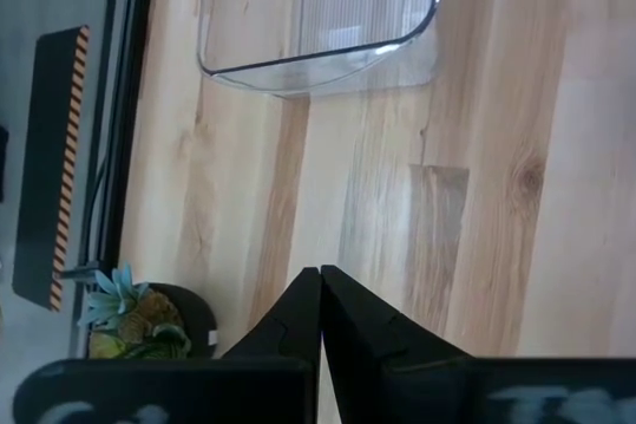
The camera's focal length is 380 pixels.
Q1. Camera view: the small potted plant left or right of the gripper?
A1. Left.

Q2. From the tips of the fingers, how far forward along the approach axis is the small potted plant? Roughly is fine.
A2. Roughly 6 inches.

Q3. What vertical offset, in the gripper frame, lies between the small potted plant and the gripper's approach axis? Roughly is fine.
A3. Down 5 inches.

